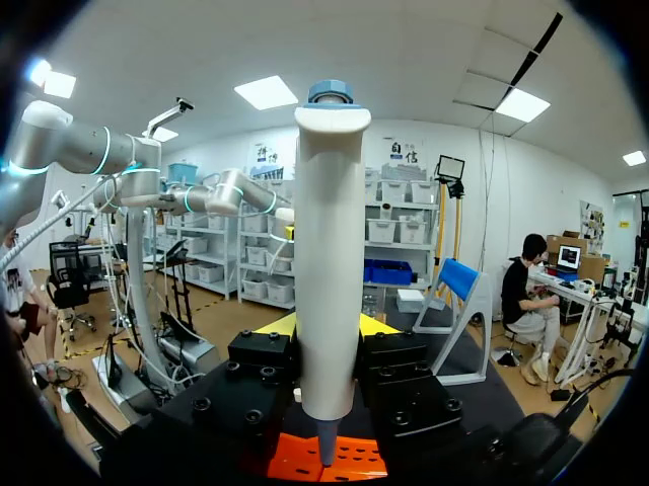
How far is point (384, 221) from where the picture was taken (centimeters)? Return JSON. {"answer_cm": 204}
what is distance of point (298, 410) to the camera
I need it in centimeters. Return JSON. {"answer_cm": 30}
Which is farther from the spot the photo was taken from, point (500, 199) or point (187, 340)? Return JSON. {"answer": "point (500, 199)"}
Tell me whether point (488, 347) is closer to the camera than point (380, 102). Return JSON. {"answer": true}
